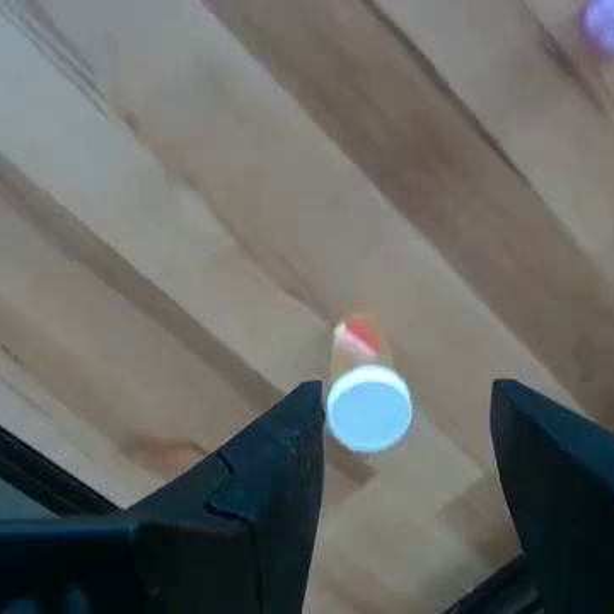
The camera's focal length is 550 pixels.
The gripper must shift which way to line up with the white-capped red bottle located at (357, 341), left or right?
left

Find the distance between the white-capped red bottle located at (357, 341) and the camera. [m] Just the number.
0.212

